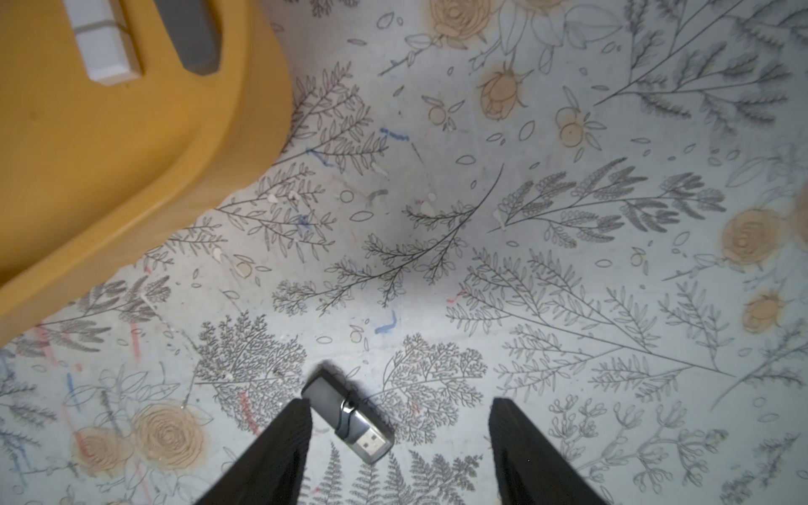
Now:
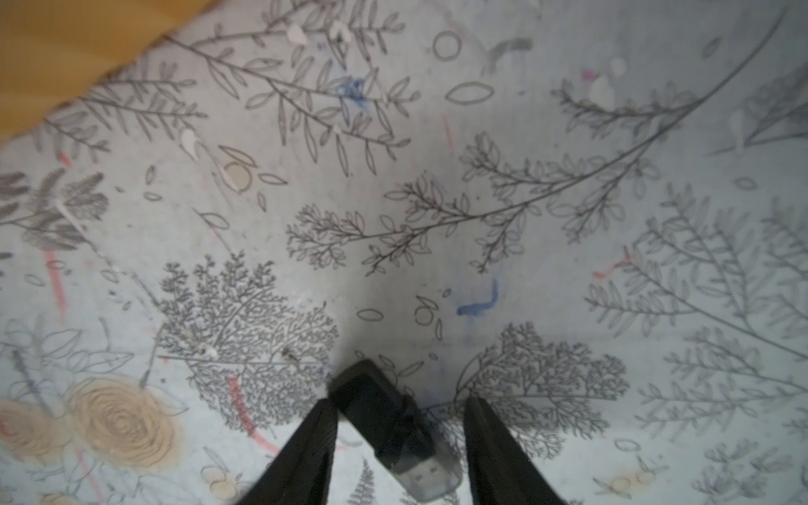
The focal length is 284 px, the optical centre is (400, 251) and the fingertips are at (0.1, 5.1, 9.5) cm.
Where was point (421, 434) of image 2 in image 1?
[361, 414]
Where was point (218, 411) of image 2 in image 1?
[233, 418]
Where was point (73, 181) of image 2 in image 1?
[151, 282]
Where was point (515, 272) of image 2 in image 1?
[403, 304]
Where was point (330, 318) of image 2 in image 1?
[301, 345]
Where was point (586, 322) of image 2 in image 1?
[450, 329]
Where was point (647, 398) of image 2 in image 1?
[500, 373]
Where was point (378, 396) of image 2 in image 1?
[331, 392]
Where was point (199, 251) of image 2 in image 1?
[222, 313]
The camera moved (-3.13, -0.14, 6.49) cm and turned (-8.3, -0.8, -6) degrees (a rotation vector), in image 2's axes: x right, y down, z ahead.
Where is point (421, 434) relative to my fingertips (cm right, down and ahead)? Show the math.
Same point in image 1: (361, 414)
Lens distortion: small
With the camera's turn undone = (361, 414) rotated by (8.3, 0.8, 6) degrees = (354, 359)
Parallax in y = 359 - 434 = -75 px
Pixels from centre = 359 - 251 = 108 px
Depth = (focal length × move down - pixels from centre × move ahead) / parallax = (284 × (-0.14) - 108 × 6.49) / (-75) = (-39.76 - 700.92) / (-75) = -740.68 / (-75) = 9.9 cm
Right of the camera ≈ 0.7 cm
Down from the camera ≈ 5.9 cm
From the fingertips = (right, down, depth) - fingertips = (0.7, 5.9, 9.9) - (0.1, 5.1, 9.5) = (0.6, 0.8, 0.4) cm
Between the fingers? yes
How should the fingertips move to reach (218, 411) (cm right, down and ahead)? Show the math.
Same point in image 1: (233, 418)
Lens distortion: small, but non-square pixels can throw off triangulation
Estimated depth ≈ 10.0 cm
Right of the camera ≈ -6.4 cm
Down from the camera ≈ 5.3 cm
From the fingertips = (right, down, depth) - fingertips = (-6.4, 5.3, 10.0) - (0.1, 5.1, 9.5) = (-6.5, 0.2, 0.5) cm
Between the fingers? no
